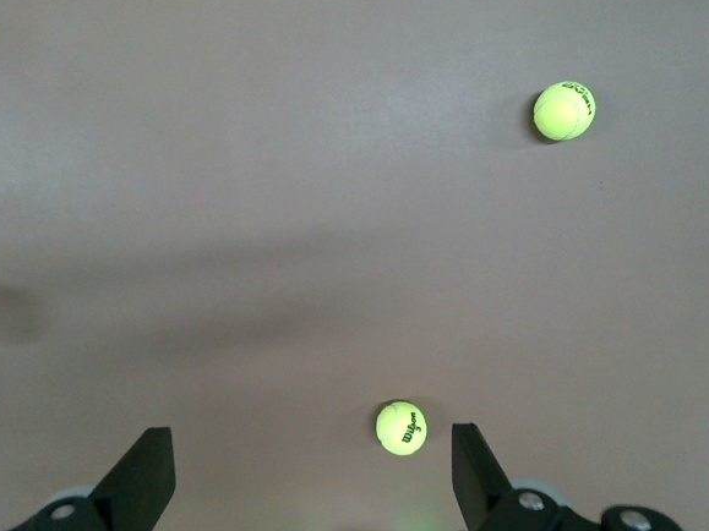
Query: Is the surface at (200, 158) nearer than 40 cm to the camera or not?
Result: nope
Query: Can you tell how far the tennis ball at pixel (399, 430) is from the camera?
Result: Somewhere near 62.2 cm.
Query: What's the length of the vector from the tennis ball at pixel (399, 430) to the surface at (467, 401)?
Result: Around 11.9 cm, point to point.
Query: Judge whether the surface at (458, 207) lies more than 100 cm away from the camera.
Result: nope
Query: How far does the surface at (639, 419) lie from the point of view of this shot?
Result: That's 68.9 cm.
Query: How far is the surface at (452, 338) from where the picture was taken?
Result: About 66.1 cm from the camera.
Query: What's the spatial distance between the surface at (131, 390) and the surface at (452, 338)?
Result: approx 46.3 cm
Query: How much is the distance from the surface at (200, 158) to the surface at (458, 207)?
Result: 34.1 cm or so.
